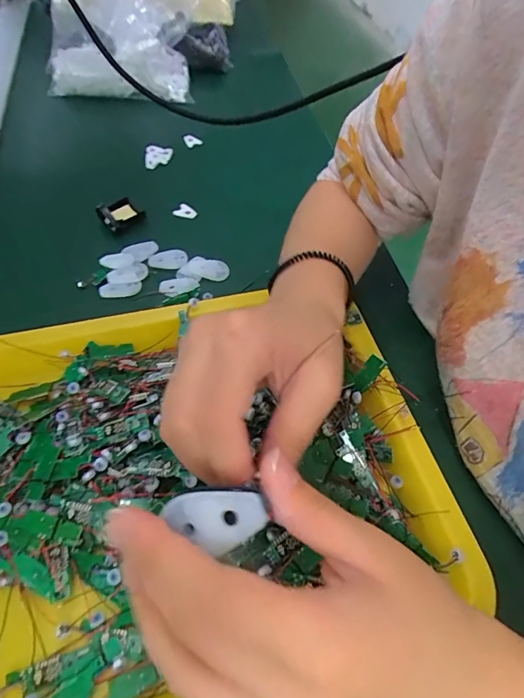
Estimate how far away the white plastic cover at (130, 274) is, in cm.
39.9
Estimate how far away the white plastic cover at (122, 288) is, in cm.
39.5
